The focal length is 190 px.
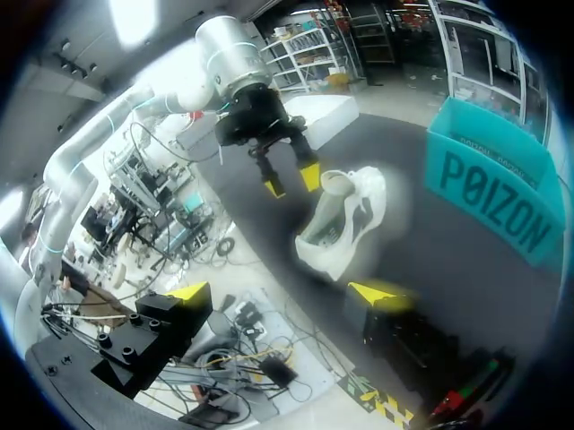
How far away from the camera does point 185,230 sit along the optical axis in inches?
73.51

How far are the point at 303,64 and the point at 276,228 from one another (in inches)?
163.70

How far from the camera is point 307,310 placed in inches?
13.05

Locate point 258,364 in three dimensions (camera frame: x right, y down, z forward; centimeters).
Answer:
(-12.2, 81.2, 80.8)

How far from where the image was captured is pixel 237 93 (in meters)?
0.244

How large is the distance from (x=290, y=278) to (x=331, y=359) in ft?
2.373

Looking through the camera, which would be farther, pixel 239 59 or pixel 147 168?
pixel 147 168

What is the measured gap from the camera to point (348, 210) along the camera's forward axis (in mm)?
319

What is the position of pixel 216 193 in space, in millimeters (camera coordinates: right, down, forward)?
(-271, -101, 762)

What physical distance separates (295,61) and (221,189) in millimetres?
4101

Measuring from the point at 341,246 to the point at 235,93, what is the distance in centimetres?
31.0

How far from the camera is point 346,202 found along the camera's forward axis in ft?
1.076

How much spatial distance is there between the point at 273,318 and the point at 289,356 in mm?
248

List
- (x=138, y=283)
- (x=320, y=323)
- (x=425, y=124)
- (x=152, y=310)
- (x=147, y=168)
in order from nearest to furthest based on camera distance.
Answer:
(x=152, y=310)
(x=320, y=323)
(x=425, y=124)
(x=138, y=283)
(x=147, y=168)

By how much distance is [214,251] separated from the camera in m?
1.717

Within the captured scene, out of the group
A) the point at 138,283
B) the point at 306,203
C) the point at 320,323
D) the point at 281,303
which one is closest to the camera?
the point at 320,323

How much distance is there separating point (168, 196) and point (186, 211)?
397mm

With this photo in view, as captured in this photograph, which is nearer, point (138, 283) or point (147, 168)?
point (138, 283)

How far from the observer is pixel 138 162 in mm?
3184

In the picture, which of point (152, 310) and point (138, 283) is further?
point (138, 283)

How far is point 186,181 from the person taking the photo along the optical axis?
319.9 cm

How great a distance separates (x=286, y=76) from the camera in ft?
13.729

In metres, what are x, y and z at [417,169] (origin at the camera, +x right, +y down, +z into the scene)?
(0.367, -0.127, 0.401)
